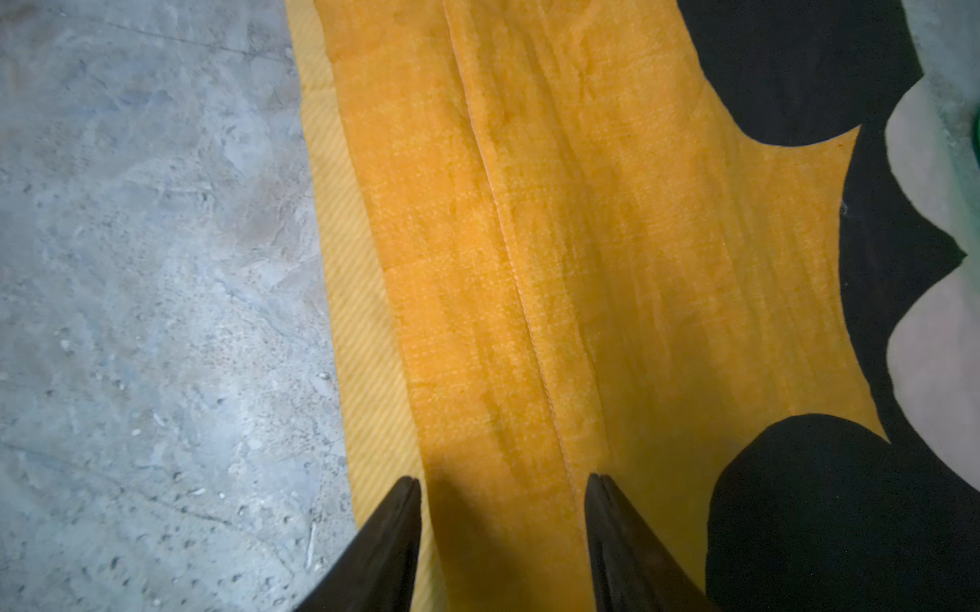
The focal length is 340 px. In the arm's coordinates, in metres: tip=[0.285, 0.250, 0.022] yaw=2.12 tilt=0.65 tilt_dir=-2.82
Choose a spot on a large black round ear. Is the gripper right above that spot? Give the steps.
Large black round ear: at (811, 67)
Where the gripper would land: (490, 489)
Error right in the picture ≈ 0.134 m
Error up in the picture ≈ 0.150 m
Picture right, in the arm's axes = (cos(yaw), sin(yaw)) = (cos(2.12), sin(2.12)) = (-0.522, 0.853)
Picture up, in the arm's axes = (-sin(yaw), cos(yaw)) = (-0.853, -0.522)
Move = error right · picture right + error up · picture up = 0.134 · (-0.522, 0.853) + 0.150 · (-0.853, -0.522) = (-0.198, 0.036) m
Goal = tip + move = (0.285, 0.250) + (-0.198, 0.036) = (0.087, 0.286) m
Length of the move = √((-0.198)² + 0.036²) = 0.201 m
Lined up (within 0.02 m)? 0.201 ≥ 0.02, so no
